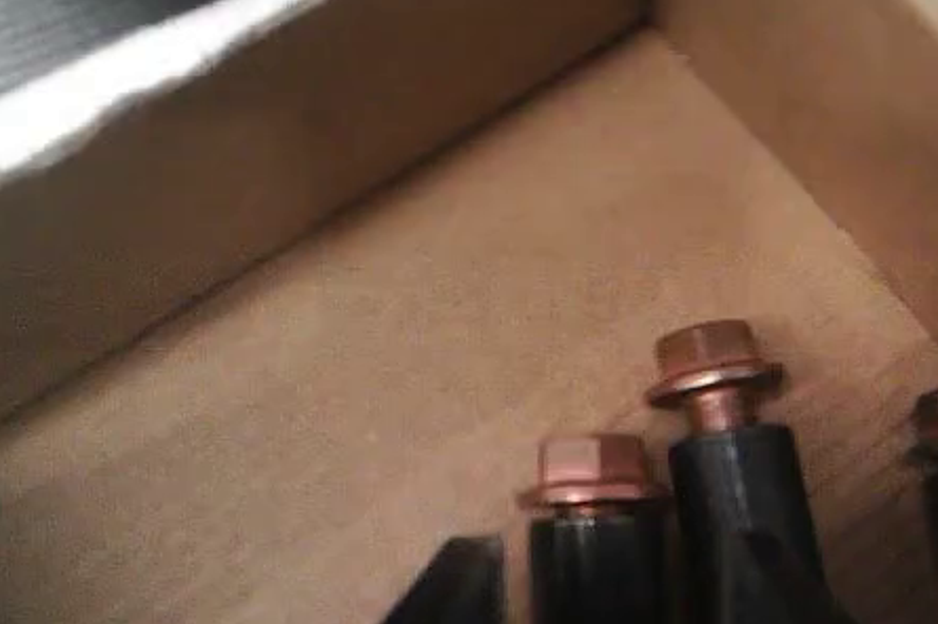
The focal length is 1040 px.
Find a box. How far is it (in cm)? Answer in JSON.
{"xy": [260, 340], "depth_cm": 16.0}
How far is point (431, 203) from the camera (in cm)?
16.8
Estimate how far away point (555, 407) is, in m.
0.16
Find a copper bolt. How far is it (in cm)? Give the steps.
Position in the image: (715, 372)
Edge pixels: (663, 339), (758, 402)
Span in the image = sqrt((758 - 663)^2 + (402 - 339)^2) = 114 px
True span ≈ 1.6 cm
Distance from the camera = focal length * true span / span in the image = 1040 * 1.6 / 114 = 14.6 cm
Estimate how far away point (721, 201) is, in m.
0.17
